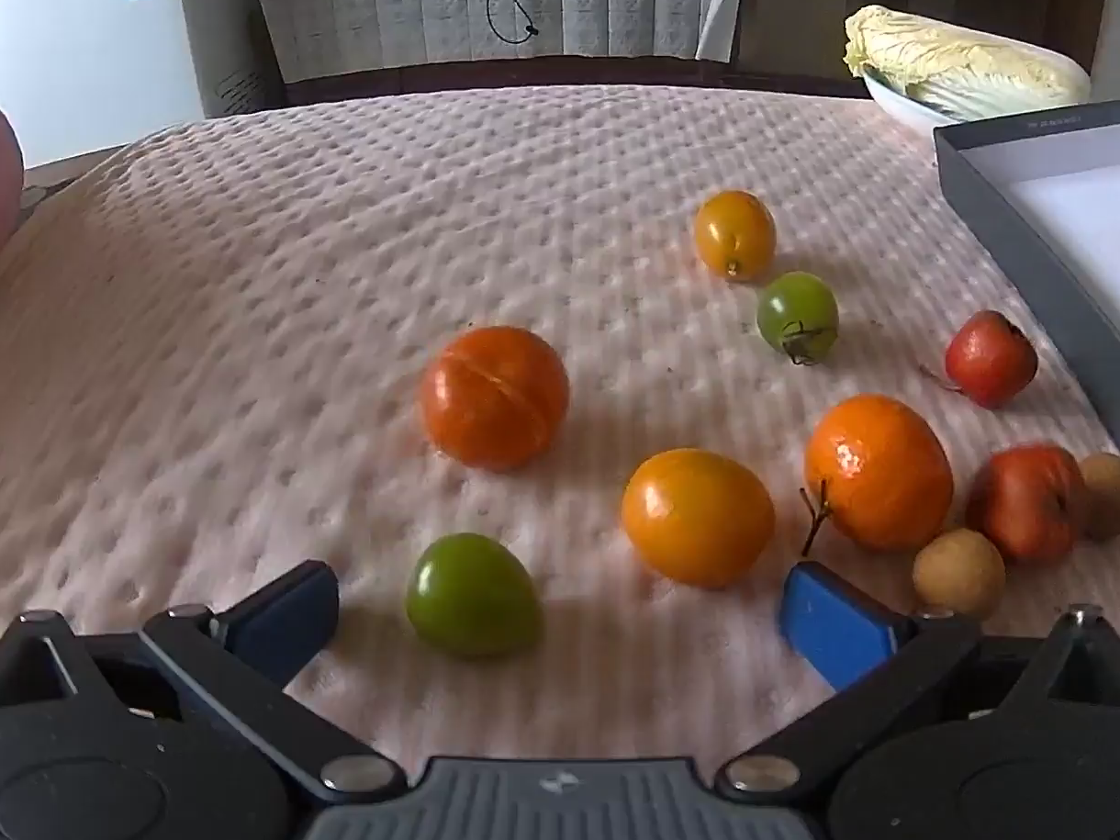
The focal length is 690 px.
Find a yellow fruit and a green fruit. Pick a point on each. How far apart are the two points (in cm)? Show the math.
Yellow fruit: pixel (698, 519), depth: about 14.6 cm
Green fruit: pixel (473, 606), depth: about 13.5 cm
Gap across the image: about 5.0 cm
Depth gap = 14.6 - 13.5 = 1.1 cm
Total distance = sqrt(gap across the image^2 + depth gap^2) = sqrt(5.0^2 + 1.1^2) = 5.1 cm
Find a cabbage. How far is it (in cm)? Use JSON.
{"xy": [964, 64], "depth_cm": 36.9}
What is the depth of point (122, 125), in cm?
139.9
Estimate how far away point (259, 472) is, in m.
0.186
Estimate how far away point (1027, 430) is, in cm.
19.2
